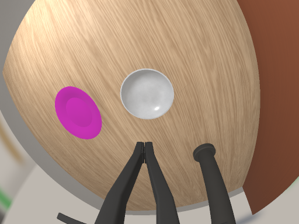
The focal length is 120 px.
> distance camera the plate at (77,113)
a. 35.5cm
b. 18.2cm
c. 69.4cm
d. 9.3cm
a.
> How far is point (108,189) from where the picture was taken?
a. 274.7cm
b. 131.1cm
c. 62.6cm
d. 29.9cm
c.
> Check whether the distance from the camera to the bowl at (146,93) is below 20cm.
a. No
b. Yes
a.
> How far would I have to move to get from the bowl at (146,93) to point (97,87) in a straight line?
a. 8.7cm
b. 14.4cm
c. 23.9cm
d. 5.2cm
b.
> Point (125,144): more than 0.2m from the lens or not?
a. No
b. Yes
b.
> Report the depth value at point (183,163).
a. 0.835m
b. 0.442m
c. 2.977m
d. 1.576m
b.
